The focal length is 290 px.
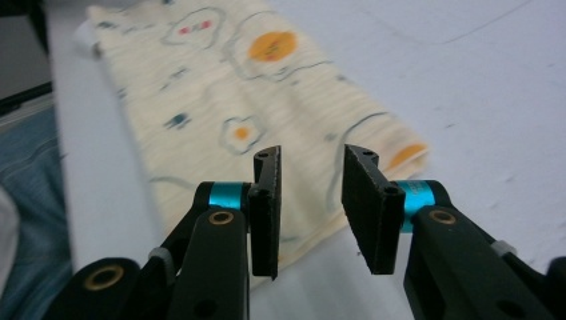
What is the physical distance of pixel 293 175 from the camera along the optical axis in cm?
16.9

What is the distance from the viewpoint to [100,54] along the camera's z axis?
26.8 cm

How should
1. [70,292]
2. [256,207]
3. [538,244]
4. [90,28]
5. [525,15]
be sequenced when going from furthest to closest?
[90,28]
[525,15]
[538,244]
[256,207]
[70,292]

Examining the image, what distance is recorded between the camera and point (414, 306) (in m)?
0.07

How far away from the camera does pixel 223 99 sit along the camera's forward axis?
21.2 centimetres

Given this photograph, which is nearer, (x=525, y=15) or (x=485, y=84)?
(x=485, y=84)

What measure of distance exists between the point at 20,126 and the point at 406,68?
0.41 meters

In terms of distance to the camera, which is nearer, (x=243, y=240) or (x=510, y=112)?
(x=243, y=240)

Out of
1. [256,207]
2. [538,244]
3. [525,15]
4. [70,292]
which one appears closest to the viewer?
[70,292]

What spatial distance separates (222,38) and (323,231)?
0.635 ft

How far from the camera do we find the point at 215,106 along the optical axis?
209 millimetres

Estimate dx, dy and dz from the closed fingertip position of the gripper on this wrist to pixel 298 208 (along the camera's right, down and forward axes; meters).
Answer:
(0.000, 0.020, 0.045)

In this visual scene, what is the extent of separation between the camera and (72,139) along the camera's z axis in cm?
21.2

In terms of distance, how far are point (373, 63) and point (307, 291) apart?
16.3cm

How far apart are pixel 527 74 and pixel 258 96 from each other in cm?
17.9

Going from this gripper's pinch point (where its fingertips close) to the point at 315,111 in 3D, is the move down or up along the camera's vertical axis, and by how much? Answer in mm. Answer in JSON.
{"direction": "up", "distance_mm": 39}

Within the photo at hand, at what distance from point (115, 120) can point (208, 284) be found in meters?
0.21

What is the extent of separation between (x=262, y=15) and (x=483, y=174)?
0.720 feet

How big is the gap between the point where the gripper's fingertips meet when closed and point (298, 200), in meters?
0.05

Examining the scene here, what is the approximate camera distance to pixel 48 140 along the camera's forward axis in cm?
31.4

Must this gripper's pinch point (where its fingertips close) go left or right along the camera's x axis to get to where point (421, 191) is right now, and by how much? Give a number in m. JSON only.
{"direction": "right", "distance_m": 0.028}

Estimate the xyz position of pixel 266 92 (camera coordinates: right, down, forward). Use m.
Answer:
(-0.012, -0.048, 0.209)

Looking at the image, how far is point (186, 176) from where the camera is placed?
0.588 feet

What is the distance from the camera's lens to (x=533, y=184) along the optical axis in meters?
0.15

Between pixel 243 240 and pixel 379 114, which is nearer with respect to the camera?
pixel 243 240

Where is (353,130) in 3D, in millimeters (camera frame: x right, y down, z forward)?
(44, -18, 181)

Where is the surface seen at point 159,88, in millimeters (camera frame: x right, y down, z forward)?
(-97, -56, 229)
